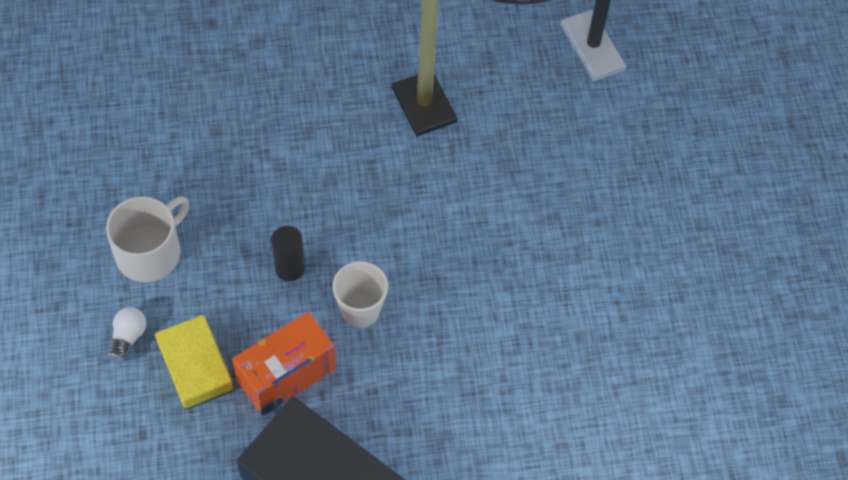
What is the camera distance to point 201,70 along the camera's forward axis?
218.0cm

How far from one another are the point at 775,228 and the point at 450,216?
1.520 feet

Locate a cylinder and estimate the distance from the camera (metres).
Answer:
[288, 253], 1.944 metres

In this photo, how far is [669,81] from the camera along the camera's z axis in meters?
2.20

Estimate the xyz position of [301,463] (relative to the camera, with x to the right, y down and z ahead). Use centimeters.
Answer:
(-15.3, 27.9, 182.4)

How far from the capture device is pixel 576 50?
2.21m

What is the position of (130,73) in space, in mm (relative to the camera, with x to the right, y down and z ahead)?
(-436, -248, 2173)

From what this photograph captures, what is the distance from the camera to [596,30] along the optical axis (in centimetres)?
216.6

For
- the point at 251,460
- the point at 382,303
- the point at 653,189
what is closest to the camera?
the point at 251,460

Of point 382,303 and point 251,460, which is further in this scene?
point 382,303

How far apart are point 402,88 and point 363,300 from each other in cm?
34.7

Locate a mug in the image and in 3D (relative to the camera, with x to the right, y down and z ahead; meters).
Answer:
(145, 237), at (-0.388, -0.003, 2.038)

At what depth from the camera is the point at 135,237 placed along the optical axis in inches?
80.23

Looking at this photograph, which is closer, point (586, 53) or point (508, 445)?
point (508, 445)

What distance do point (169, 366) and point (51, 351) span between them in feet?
0.56

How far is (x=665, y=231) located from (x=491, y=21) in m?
0.43

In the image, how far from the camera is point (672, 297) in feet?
6.64

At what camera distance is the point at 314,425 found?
1848 mm

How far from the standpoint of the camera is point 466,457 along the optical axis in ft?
6.25
